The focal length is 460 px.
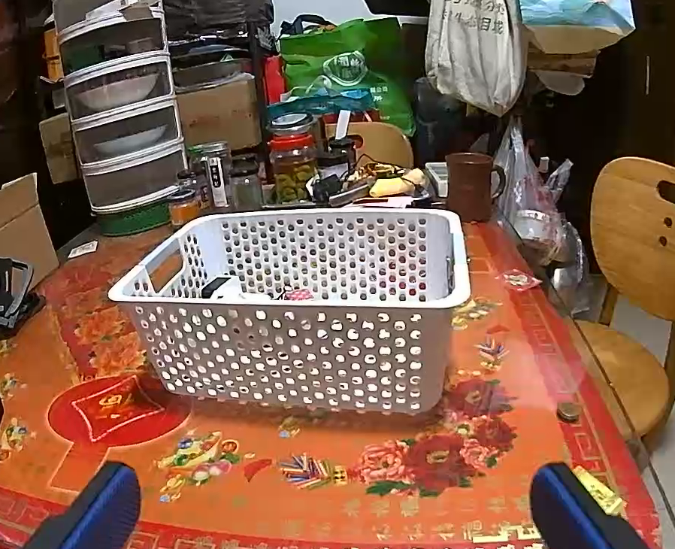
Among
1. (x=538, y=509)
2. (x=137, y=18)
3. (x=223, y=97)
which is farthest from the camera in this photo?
(x=223, y=97)

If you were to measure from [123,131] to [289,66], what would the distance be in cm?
70.3

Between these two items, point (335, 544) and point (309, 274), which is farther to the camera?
point (309, 274)

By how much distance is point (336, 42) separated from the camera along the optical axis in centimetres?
128.3

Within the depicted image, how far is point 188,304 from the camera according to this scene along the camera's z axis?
356mm

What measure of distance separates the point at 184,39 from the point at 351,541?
1.40 metres

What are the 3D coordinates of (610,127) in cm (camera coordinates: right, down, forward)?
(78.8, -45.1, 112.8)

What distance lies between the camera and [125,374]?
0.48 meters

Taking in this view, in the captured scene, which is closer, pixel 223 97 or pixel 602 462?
pixel 602 462

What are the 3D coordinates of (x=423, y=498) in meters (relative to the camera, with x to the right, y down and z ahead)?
(0.065, 0.166, 0.311)

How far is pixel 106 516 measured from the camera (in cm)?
8.6

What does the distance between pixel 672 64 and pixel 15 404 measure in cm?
252.3

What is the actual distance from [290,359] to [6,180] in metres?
1.36

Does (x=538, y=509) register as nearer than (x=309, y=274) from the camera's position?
Yes

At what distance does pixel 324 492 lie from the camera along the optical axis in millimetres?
325

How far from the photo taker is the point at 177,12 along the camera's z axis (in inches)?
47.30

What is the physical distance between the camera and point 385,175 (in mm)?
1012

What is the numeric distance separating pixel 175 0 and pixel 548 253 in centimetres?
129.8

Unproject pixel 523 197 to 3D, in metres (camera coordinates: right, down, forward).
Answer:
(0.451, -0.196, 1.051)

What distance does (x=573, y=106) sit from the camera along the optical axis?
1080mm

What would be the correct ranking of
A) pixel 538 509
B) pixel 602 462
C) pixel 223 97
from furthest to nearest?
pixel 223 97, pixel 602 462, pixel 538 509

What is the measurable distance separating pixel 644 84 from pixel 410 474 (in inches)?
89.98

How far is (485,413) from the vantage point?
38.5cm
